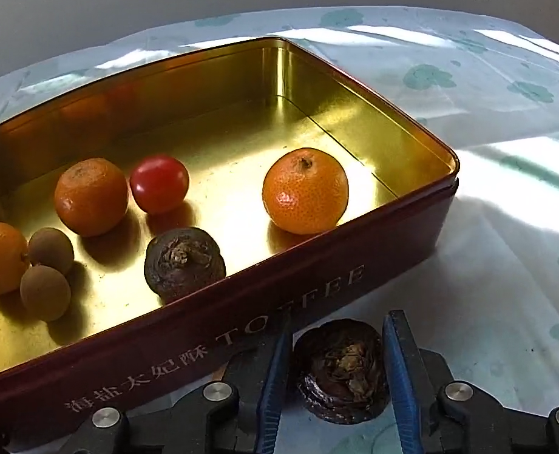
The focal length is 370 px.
Between the tin at (394, 250) and the wrinkled dark fruit at (341, 379), which is at greater depth?
=> the tin
How long would a straight line from the wrinkled dark fruit at (341, 379) to the tin at (394, 250) be?
=> approx. 56 millimeters
Check which of the surface at (19, 183) and the surface at (104, 195) is farther from the camera.
=> the surface at (19, 183)
Can you tell how far the surface at (258, 380) is from the camera?
=> approx. 88 millimeters
How far away from the viewer does the surface at (88, 420) sit?
=> approx. 70 millimeters
In this photo, does the surface at (264, 213) lie less than 100 millimeters from the point the shot was taken from?
=> no
what depth is the surface at (195, 88) at
=> approx. 236 millimeters
